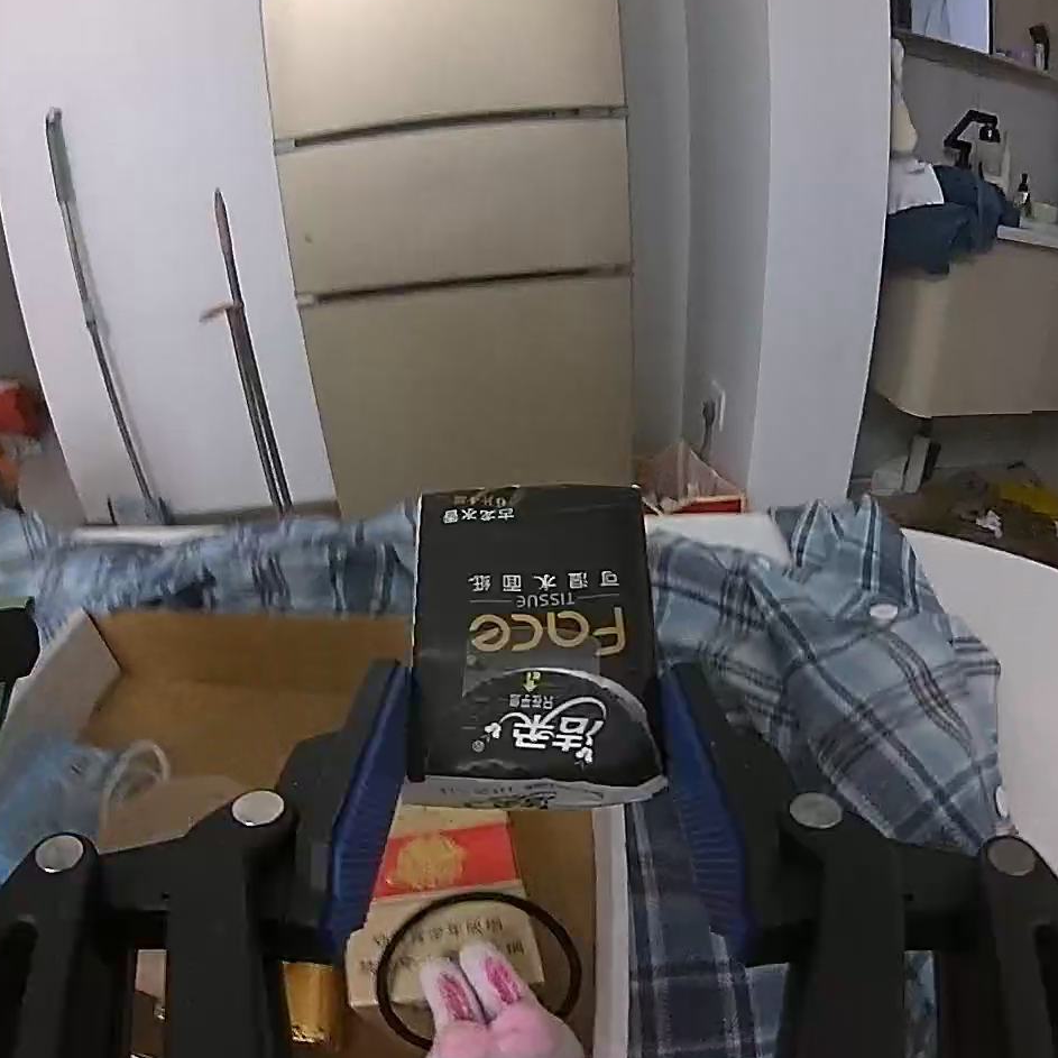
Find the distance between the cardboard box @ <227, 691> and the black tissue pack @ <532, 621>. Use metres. 0.218
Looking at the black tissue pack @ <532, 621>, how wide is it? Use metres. 0.044
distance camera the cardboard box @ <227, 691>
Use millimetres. 282
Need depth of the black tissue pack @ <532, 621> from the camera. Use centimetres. 12.4
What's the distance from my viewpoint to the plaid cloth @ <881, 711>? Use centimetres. 20.5
